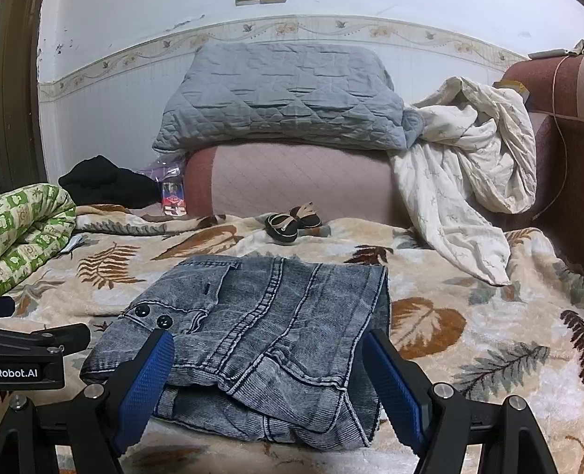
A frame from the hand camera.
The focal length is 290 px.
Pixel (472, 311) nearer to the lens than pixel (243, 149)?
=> yes
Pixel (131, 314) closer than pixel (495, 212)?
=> yes
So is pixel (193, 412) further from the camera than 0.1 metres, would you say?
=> yes
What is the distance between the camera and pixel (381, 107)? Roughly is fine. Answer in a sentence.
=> That's 0.55 metres.
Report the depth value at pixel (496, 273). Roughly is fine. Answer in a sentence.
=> The camera is 0.38 metres from pixel (496, 273).
